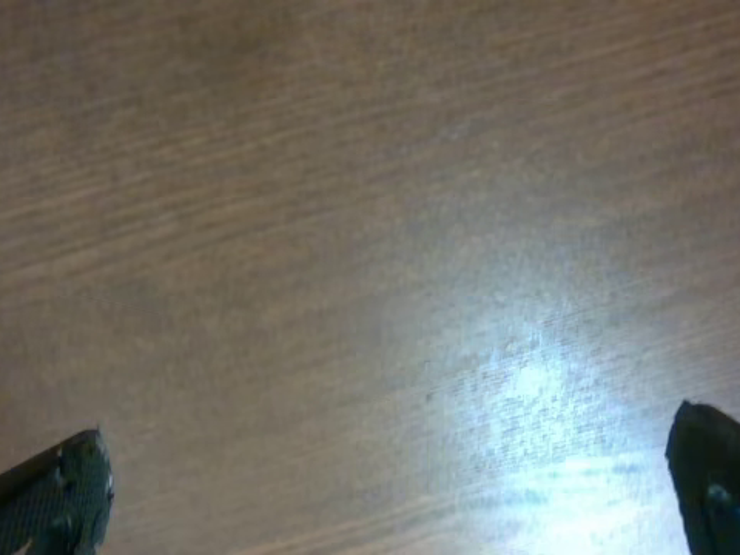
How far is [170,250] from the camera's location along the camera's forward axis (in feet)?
0.607

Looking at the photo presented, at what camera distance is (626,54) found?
189 millimetres

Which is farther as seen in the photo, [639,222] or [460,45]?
[639,222]

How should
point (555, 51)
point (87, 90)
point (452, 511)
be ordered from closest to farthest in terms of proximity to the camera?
point (87, 90) < point (555, 51) < point (452, 511)

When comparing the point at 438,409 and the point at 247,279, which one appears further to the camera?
the point at 438,409

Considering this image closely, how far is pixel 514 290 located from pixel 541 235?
0.083 feet

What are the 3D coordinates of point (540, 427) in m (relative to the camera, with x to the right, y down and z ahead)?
(0.079, 0.070, 0.234)

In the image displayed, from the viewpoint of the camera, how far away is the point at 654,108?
0.646ft

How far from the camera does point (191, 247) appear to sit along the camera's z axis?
0.186m

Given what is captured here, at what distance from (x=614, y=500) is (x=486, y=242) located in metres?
0.156

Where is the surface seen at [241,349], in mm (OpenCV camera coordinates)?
(-52, 29, 201)

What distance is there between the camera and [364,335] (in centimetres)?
20.7

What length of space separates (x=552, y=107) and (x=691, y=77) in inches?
2.23

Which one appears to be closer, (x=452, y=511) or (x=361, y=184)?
(x=361, y=184)

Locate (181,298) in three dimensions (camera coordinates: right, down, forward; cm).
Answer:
(-7.3, 0.8, 19.1)

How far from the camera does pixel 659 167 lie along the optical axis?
0.205 metres

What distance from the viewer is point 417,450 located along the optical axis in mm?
228

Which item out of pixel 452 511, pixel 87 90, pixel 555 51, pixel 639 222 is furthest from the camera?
pixel 452 511

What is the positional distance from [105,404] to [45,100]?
11.7 cm

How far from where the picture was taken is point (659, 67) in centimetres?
19.3

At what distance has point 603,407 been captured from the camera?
0.236m

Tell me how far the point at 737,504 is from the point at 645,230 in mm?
158

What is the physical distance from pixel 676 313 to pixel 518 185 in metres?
0.098
